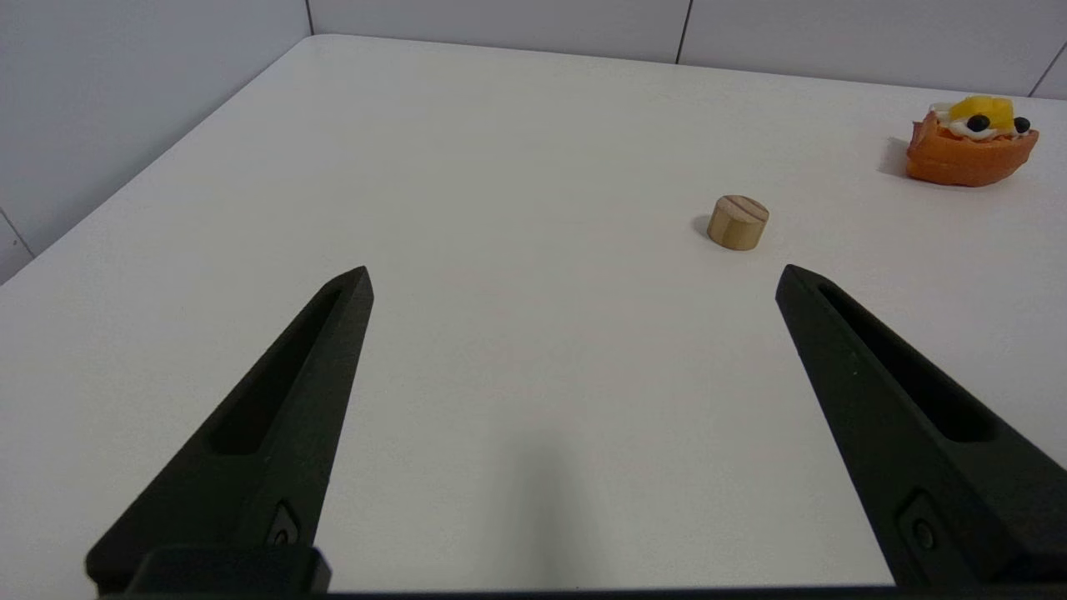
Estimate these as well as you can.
Q: If one arm comes in from the left edge of the photo and another from the right, which arm is nearer to the block at 738,222, right or left?
A: right
Q: Turning the photo upside down by flipping it top to bottom, on which side would the block at 738,222 appear, left or right?
A: right
